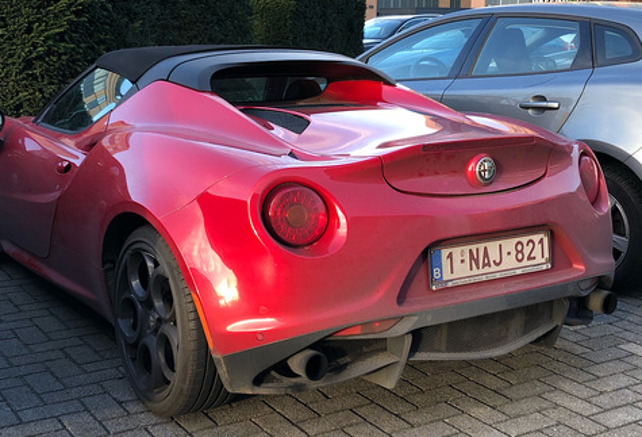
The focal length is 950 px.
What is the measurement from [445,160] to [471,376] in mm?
1149

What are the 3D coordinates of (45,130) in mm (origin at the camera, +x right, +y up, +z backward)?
(-1395, 445, -4774)

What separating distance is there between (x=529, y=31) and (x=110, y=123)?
287cm

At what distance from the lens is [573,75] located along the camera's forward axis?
17.7 ft

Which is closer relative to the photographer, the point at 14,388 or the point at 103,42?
the point at 14,388

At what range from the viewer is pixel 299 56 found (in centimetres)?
432

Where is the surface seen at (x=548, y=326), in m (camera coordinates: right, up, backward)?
(0.89, -0.43, -3.75)

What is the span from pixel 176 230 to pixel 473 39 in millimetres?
3381

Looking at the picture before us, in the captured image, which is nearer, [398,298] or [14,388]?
[398,298]

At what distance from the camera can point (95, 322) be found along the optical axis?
473 cm

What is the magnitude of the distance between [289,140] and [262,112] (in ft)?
1.66

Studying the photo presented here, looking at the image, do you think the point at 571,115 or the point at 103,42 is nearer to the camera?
the point at 571,115

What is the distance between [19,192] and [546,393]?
8.98 ft

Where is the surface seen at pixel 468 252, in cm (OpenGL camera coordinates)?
(52, -12, -338)

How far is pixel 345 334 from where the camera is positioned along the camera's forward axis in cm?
315

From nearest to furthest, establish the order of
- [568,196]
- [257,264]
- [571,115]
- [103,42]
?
[257,264] → [568,196] → [571,115] → [103,42]

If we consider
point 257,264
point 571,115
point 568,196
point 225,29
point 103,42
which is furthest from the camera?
point 225,29

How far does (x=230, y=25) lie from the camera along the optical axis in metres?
12.4

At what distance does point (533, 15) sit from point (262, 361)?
358 centimetres

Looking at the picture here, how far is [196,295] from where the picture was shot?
3202 millimetres

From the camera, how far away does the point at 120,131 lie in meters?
3.96

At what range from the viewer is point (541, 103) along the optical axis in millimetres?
5414

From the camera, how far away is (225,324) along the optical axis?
3.11 m
